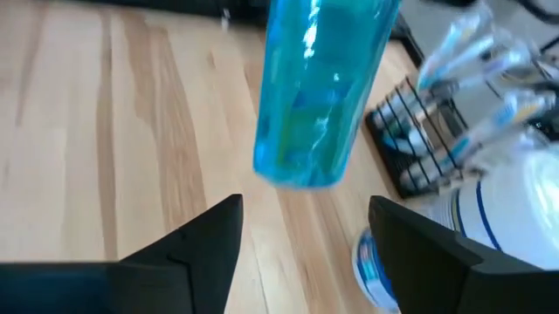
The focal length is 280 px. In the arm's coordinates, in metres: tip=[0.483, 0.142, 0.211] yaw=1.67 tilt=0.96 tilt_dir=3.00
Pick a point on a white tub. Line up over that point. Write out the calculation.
White tub: pixel (506, 228)
Going straight down, the gripper lands at: (221, 284)
Gap right in the image ≈ 0.157 m
Gap up in the image ≈ 0.016 m
Image right, in the arm's axes = (cos(yaw), sin(yaw)) = (cos(1.67), sin(1.67)) = (-0.099, 0.995)
Image up, in the arm's axes = (-sin(yaw), cos(yaw)) = (-0.995, -0.099)
Move = gap right × image right + gap up × image up = 0.157 × (-0.099, 0.995) + 0.016 × (-0.995, -0.099) = (-0.031, 0.155) m
Goal = tip + move = (0.483, 0.142) + (-0.031, 0.155) = (0.452, 0.297) m
Distance to move = √((-0.031)² + 0.155²) = 0.158 m
Lined up already (within 0.02 m)? 0.158 ≥ 0.02, so no
